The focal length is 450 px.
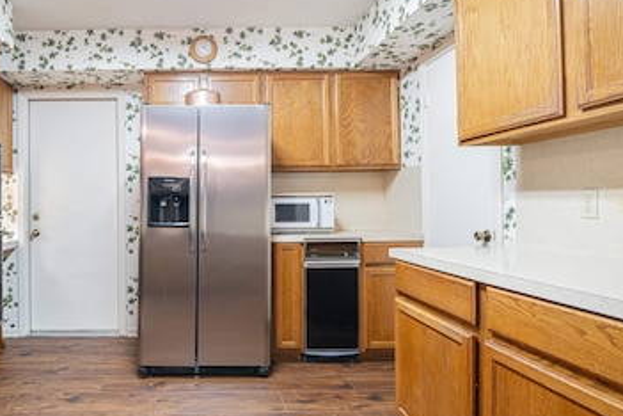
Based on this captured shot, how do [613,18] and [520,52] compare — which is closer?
[613,18]

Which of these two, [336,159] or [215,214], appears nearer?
[215,214]

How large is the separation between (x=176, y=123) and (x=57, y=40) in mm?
1294

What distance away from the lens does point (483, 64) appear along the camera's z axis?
2.09m

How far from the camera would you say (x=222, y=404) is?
2.46m

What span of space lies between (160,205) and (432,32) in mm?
1986

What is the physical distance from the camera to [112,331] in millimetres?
3552

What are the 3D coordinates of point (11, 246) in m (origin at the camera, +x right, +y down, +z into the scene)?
(-2.36, 0.31, 3.12)

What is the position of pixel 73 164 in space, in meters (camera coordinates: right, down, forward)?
(-2.02, -0.37, 3.45)

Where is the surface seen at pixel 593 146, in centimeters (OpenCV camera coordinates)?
(102, -24, 199)

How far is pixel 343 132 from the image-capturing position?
3.65 meters

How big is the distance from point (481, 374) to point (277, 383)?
5.02 feet

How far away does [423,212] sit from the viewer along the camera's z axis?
348cm

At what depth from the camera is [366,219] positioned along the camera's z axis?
13.1 feet

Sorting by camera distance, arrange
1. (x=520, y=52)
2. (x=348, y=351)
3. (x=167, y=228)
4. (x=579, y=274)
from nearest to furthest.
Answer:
(x=579, y=274), (x=520, y=52), (x=167, y=228), (x=348, y=351)

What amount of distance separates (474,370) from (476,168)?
1409 millimetres

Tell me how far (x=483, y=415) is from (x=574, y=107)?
104cm

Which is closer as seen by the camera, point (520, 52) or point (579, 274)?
point (579, 274)

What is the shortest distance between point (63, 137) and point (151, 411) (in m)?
2.38

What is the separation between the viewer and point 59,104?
11.2 feet

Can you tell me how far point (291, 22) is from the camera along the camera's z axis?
11.0 feet

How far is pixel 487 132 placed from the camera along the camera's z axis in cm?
210

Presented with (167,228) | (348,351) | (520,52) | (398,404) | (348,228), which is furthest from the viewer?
(348,228)
